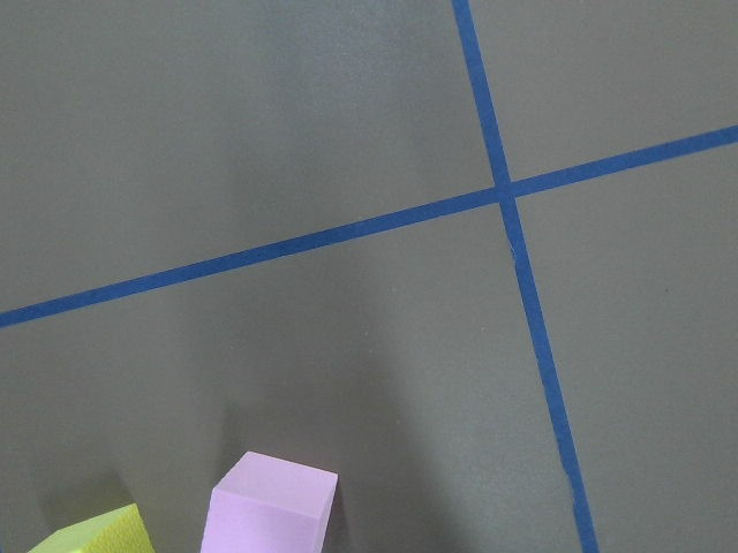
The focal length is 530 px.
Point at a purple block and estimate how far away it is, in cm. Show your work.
Location: (270, 506)
Edges: (212, 498), (326, 524)
Size in pixels = √((326 − 212)² + (524 − 498)²) = 117 px
Real size ≈ 6.4 cm
Distance from the camera = focal length × real size / size in pixels = 530 × 6.4 / 117 = 29.0 cm
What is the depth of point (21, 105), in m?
0.366
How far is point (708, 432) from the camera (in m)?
0.328
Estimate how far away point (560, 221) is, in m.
0.334
